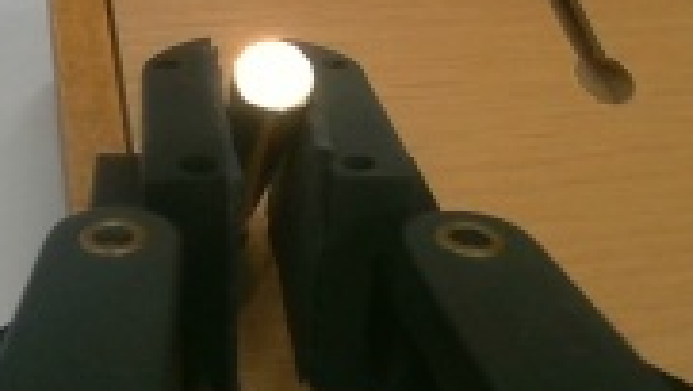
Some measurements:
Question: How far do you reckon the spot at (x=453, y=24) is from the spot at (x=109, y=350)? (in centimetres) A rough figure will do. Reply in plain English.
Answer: Around 10 cm.

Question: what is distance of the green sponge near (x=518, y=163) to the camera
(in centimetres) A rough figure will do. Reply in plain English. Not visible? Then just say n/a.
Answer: n/a

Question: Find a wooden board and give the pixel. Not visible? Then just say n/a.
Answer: (x=603, y=251)

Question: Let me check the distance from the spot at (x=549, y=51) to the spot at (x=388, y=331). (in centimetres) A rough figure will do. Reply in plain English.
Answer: They're about 8 cm apart.

